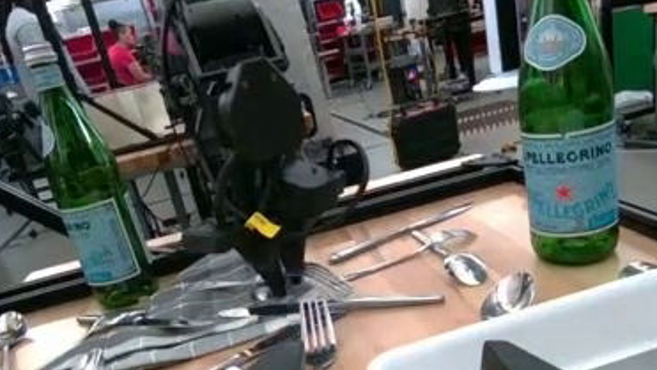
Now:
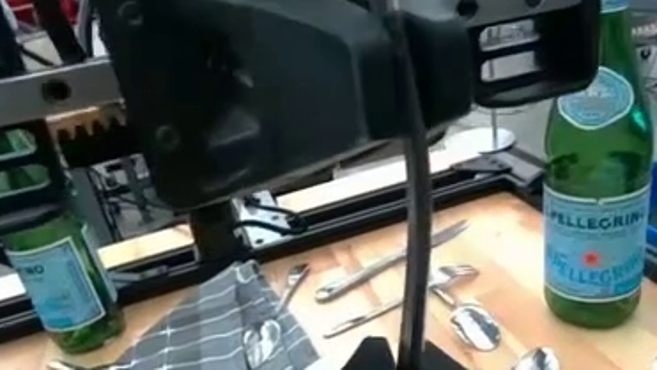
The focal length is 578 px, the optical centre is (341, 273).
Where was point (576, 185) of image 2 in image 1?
[543, 123]
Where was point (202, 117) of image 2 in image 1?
moved
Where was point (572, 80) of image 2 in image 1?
moved
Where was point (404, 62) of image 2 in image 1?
moved
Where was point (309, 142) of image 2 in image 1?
moved
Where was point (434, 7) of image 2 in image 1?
moved
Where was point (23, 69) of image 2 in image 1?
moved
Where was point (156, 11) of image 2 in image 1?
moved
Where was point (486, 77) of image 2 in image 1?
out of view
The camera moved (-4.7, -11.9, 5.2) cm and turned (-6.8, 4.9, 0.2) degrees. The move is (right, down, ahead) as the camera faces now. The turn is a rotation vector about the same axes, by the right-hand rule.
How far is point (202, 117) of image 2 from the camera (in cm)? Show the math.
In image 1: it moved, so can't triangulate
Depth ≈ 12.6 cm
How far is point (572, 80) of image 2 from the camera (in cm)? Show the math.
In image 1: it moved, so can't triangulate
Depth ≈ 17.1 cm
